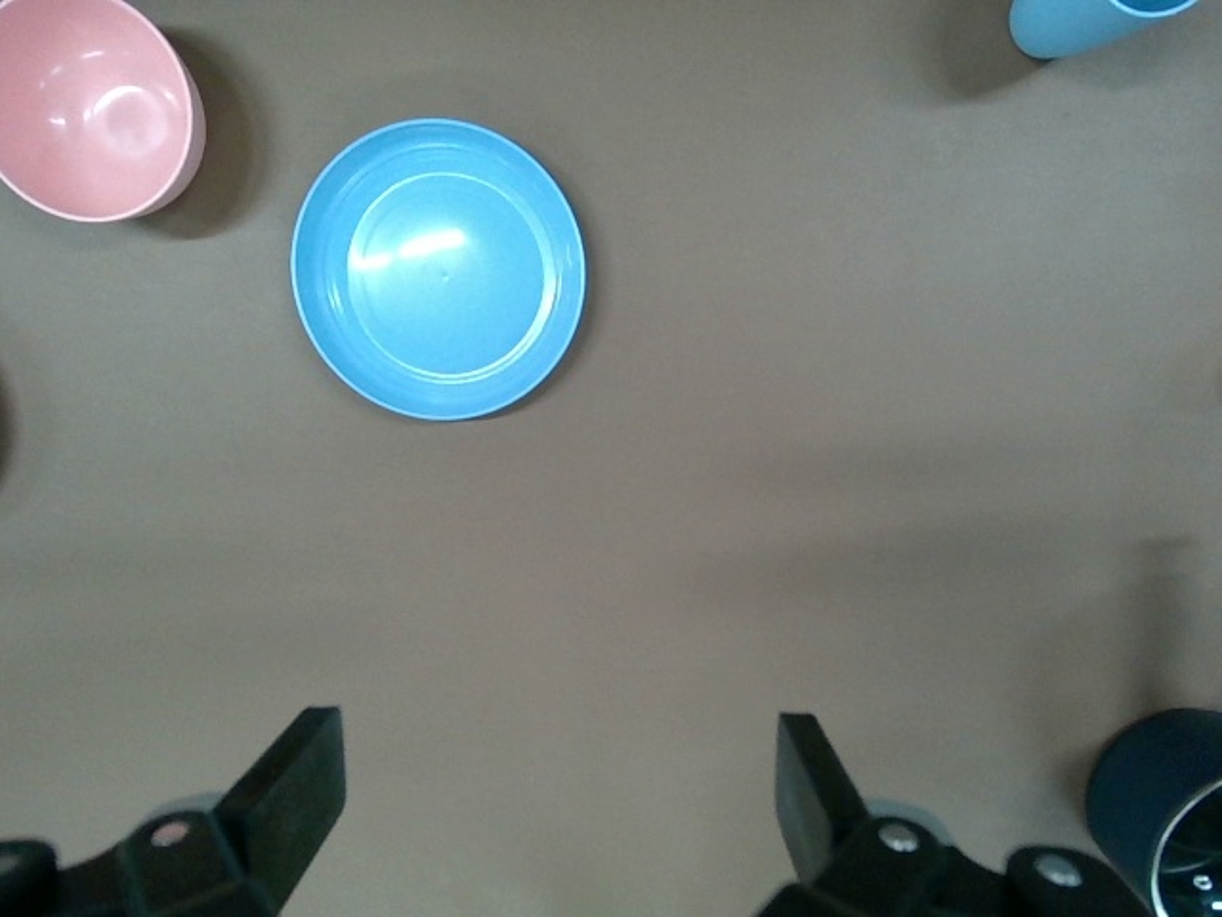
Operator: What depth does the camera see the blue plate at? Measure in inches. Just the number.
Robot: 20.3
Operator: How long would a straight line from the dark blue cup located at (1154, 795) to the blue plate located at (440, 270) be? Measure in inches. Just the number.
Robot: 25.3
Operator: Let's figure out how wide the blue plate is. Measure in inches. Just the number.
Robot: 7.8
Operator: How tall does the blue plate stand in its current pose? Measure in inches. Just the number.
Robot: 0.7
